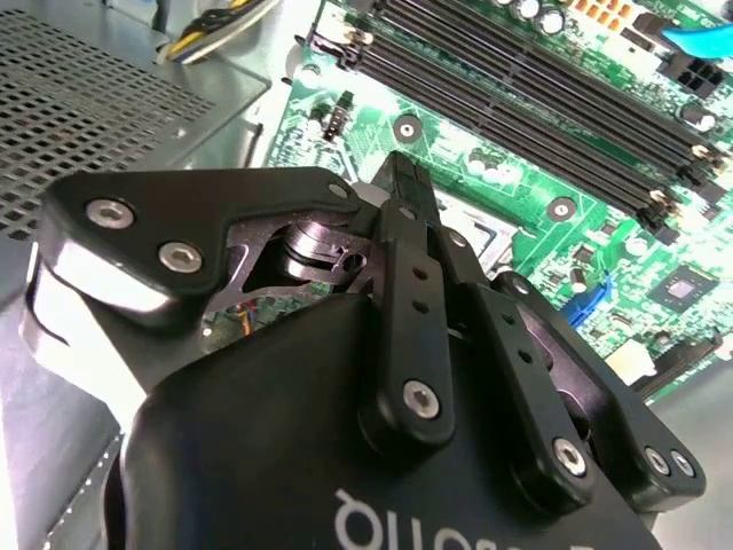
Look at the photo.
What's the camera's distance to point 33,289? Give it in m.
Roughly 0.078m.
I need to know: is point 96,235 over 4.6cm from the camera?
Yes
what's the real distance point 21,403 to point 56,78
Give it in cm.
9.4cm
